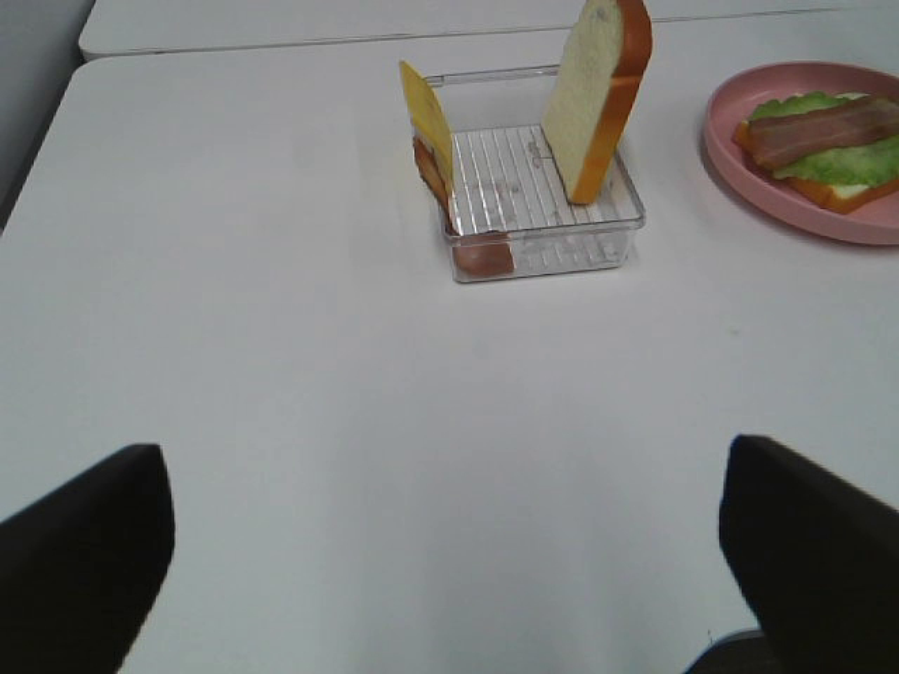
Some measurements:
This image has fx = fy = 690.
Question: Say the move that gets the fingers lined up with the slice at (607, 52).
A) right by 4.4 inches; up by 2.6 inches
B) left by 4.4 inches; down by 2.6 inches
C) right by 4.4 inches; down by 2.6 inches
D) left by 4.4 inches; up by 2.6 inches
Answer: A) right by 4.4 inches; up by 2.6 inches

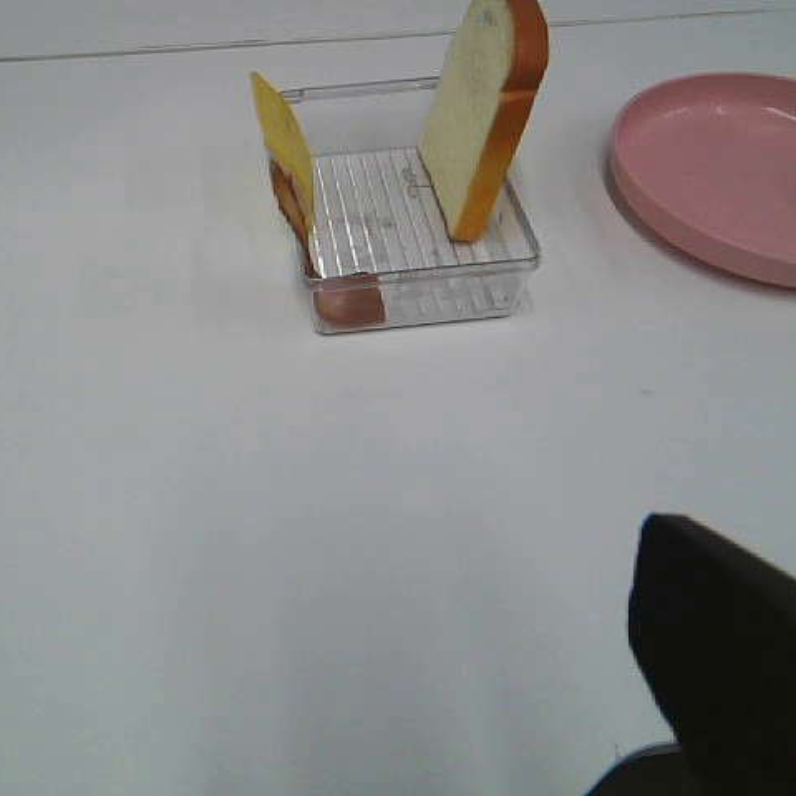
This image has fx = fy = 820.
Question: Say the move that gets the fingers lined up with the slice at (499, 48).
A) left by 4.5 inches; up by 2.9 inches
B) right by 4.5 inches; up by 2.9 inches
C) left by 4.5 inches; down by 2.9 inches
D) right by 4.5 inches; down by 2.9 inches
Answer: B) right by 4.5 inches; up by 2.9 inches

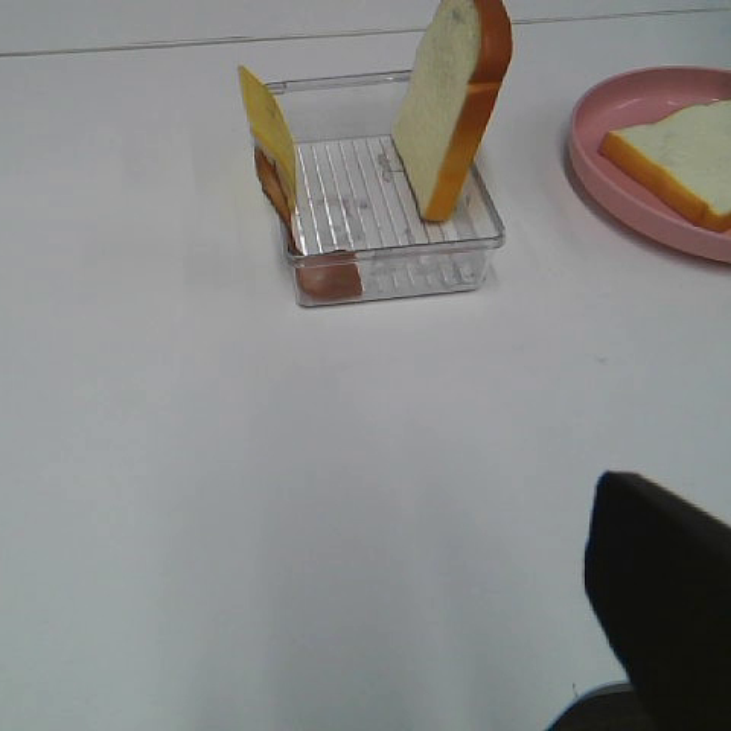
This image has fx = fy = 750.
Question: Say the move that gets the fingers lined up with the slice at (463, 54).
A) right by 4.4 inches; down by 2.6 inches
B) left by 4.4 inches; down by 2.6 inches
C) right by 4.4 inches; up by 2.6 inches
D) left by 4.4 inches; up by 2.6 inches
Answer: C) right by 4.4 inches; up by 2.6 inches

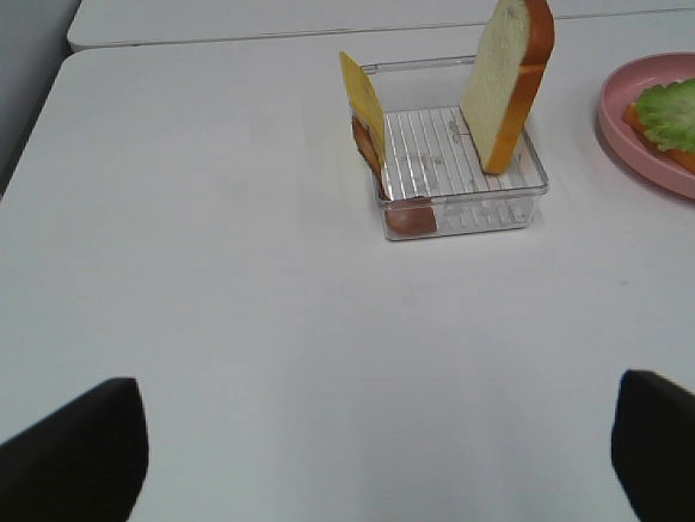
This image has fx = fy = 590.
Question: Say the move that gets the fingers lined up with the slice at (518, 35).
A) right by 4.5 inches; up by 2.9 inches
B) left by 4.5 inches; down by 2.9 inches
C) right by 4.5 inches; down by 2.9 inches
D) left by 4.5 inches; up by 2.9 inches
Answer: A) right by 4.5 inches; up by 2.9 inches

